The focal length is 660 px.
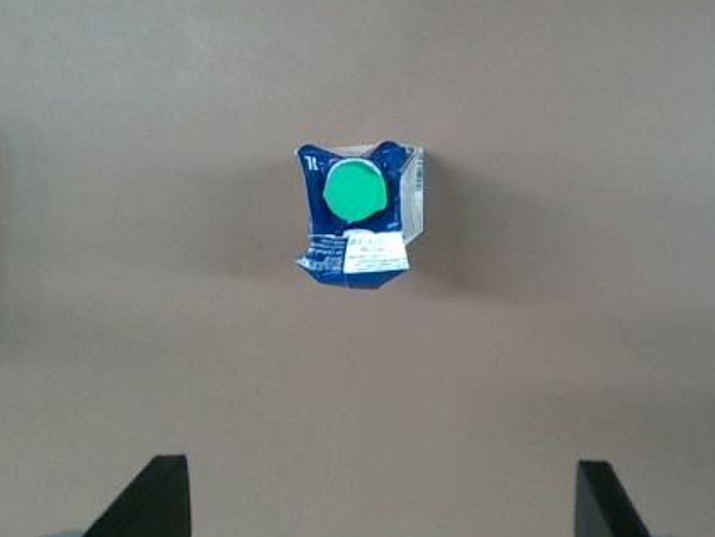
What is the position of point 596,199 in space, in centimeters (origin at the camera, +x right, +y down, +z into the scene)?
(19.8, -5.7, 52.5)

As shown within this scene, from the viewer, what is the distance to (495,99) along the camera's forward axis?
523mm

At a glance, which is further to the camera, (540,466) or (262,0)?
(540,466)

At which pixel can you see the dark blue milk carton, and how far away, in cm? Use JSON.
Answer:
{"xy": [355, 213], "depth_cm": 35.2}

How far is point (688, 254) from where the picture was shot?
0.522 metres

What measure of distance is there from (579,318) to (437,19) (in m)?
0.275

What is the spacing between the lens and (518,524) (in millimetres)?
585

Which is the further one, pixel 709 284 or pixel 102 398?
pixel 102 398

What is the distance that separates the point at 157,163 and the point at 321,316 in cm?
18.9

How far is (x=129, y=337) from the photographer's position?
0.602 m

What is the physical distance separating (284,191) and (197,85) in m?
0.112

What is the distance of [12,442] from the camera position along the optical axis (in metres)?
0.635

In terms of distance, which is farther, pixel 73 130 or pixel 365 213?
pixel 73 130

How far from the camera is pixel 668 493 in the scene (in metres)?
0.561

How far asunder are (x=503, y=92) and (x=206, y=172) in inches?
10.10

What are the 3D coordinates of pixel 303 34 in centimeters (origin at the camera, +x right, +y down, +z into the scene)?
(-4.4, -19.1, 53.5)

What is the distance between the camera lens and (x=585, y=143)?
0.519 metres

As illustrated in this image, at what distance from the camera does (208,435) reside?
1.998 feet
